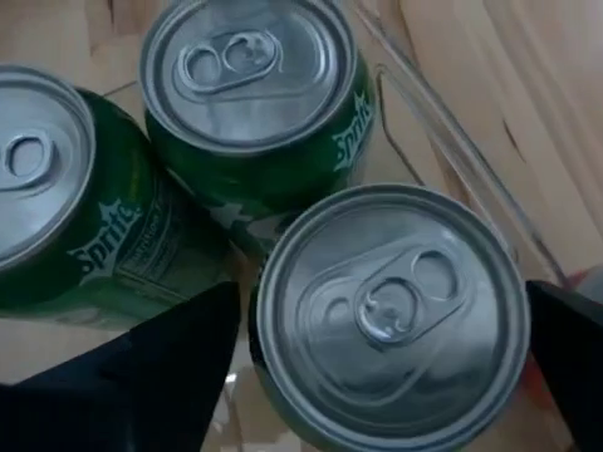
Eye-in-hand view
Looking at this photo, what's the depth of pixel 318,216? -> 92 millimeters
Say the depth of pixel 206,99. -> 101 millimeters
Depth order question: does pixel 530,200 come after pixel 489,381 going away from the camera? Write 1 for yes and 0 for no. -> 1
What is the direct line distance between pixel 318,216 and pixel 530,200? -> 177 millimeters
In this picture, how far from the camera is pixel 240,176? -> 103 millimeters
